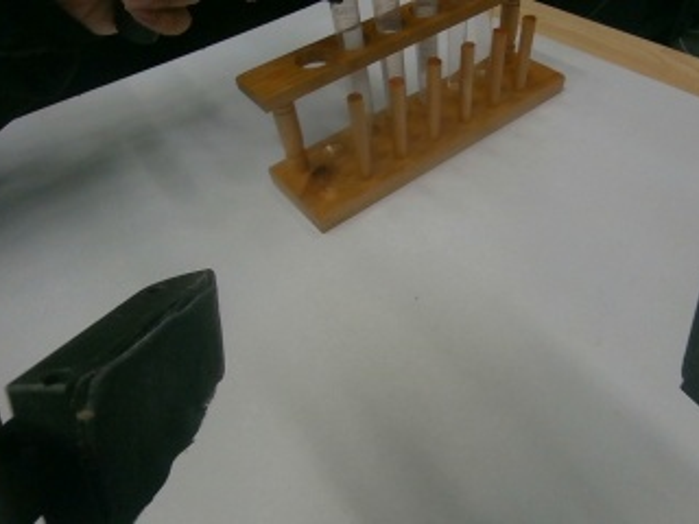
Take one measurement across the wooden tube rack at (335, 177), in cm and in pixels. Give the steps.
Actual size ~ 19.6 cm
Opposite edges: (284, 152), (534, 27)
Apparent size = sqrt((534 - 284)**2 + (152 - 27)**2) = 280 px
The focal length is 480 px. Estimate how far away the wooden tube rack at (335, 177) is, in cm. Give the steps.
Depth = focal length * actual size / apparent size = 480 * 19.6 / 280 = 33.6 cm
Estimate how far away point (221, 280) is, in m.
0.288
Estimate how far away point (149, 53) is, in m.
0.498
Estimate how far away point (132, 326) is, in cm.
6.7
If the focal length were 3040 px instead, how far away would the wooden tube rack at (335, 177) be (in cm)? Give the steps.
Depth = focal length * actual size / apparent size = 3040 * 19.6 / 280 = 212.8 cm
